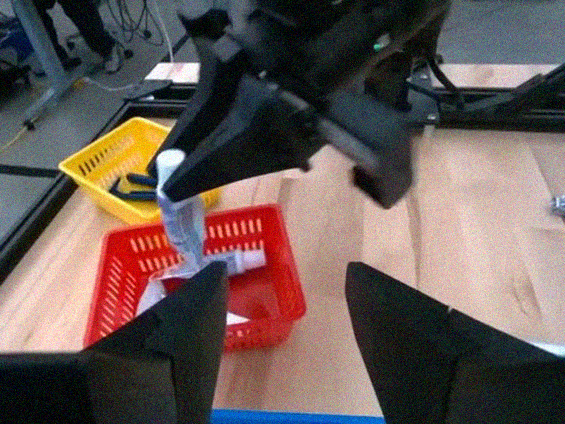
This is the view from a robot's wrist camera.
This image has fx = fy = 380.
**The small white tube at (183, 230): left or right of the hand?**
Left

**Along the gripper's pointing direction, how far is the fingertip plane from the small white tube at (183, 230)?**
12.0 cm

